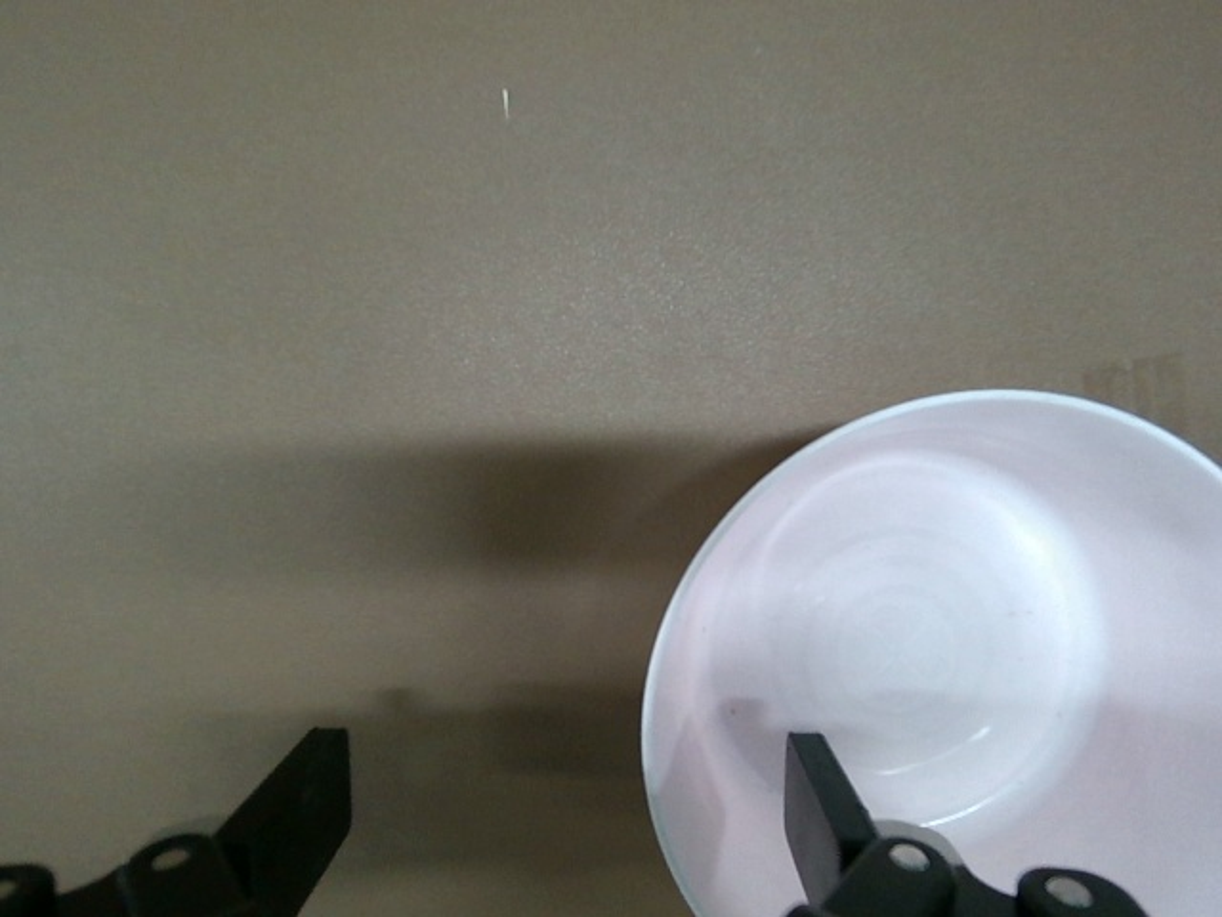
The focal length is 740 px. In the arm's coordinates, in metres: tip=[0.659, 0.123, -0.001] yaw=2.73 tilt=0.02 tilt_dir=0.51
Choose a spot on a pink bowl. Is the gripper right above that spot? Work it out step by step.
Pink bowl: at (953, 631)
Where the gripper would land: (573, 725)
Gap right in the image ≈ 0.089 m
Gap up in the image ≈ 0.021 m
Image right, in the arm's axes = (cos(yaw), sin(yaw)) = (cos(2.73), sin(2.73)) = (-0.916, 0.400)
Image up, in the arm's axes = (-sin(yaw), cos(yaw)) = (-0.400, -0.916)
Move = gap right × image right + gap up × image up = 0.089 × (-0.916, 0.400) + 0.021 × (-0.400, -0.916) = (-0.090, 0.016) m
Goal = tip + move = (0.659, 0.123) + (-0.090, 0.016) = (0.569, 0.139) m
Distance to move = √((-0.090)² + 0.016²) = 0.091 m
Lined up (within 0.02 m)? 0.091 ≥ 0.02, so no
